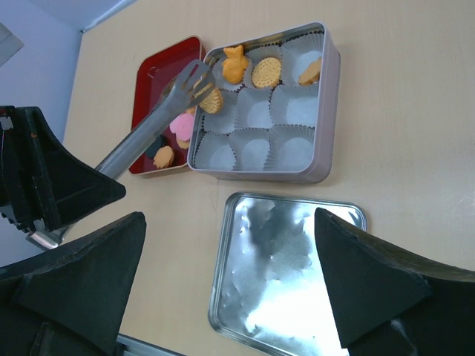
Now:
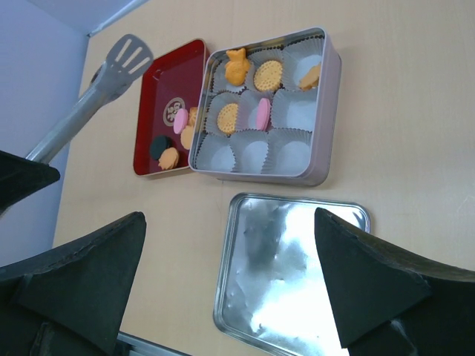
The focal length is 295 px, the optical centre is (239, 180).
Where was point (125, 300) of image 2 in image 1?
on the gripper
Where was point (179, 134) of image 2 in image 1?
[174, 133]
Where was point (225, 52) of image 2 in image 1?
[222, 49]
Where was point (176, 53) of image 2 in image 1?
[172, 50]
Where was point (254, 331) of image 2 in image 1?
[250, 331]
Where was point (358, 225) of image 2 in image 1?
[356, 225]
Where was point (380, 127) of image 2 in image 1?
[378, 127]
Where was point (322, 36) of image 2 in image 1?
[321, 31]
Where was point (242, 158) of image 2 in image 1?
[242, 156]
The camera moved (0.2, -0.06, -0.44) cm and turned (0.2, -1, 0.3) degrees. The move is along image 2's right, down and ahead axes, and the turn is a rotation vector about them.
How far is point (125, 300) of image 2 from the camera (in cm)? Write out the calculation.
In image 1: it moves with the camera, so can't triangulate
Depth ≈ 12.1 cm
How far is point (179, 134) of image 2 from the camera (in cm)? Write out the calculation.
In image 1: (174, 133)
Lens distortion: small
Corrected for the turn = (174, 133) rotated by (-0.2, 1, -0.3) degrees = (179, 135)
Shift in y = 135 - 134 = 1 px, too small to triangulate
Depth ≈ 51.6 cm
